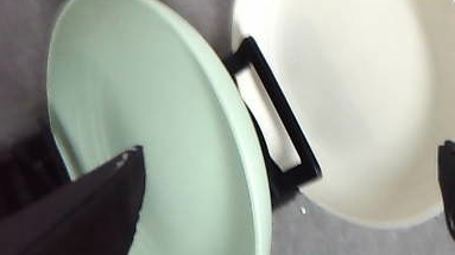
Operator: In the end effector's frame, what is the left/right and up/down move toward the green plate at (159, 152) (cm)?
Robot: left 7.6 / down 9.0
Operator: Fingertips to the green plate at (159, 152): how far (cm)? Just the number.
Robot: 19.3
